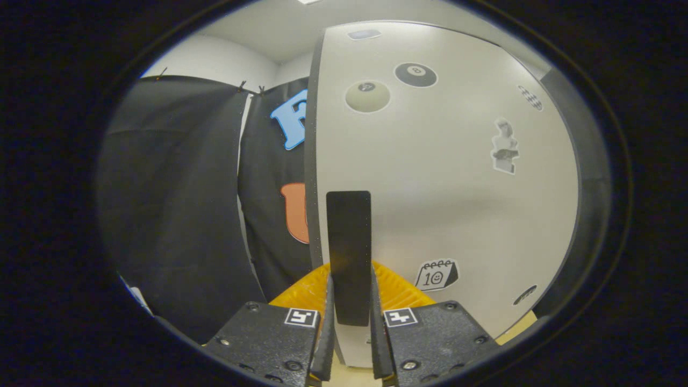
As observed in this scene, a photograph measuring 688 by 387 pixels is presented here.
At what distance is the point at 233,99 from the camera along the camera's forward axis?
0.767 m

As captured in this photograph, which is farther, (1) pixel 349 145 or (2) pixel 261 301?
(2) pixel 261 301

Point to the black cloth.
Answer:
(172, 205)

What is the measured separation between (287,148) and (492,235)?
92.9 centimetres

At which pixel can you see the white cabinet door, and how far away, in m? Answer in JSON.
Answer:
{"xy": [446, 177], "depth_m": 0.134}

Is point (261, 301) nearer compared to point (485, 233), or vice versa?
point (485, 233)

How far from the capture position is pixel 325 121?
156 mm

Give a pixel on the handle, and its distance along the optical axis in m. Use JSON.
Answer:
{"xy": [350, 252], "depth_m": 0.120}

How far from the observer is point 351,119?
0.151m

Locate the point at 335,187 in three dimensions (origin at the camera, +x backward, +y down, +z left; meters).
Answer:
(-0.155, -0.013, 0.012)

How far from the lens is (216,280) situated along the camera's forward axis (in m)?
0.679

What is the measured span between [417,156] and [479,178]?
6.3 centimetres

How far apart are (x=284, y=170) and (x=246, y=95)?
755 millimetres

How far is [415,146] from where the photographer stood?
13.9 cm

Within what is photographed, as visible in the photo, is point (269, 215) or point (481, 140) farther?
point (269, 215)

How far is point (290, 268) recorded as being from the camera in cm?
88.2

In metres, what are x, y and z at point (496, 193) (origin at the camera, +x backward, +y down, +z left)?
(-0.121, -0.008, -0.136)

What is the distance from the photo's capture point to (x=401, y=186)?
0.143 m

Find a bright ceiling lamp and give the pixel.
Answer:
(309, 0)

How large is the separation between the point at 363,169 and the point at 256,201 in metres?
0.937

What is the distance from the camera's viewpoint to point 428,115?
134 millimetres
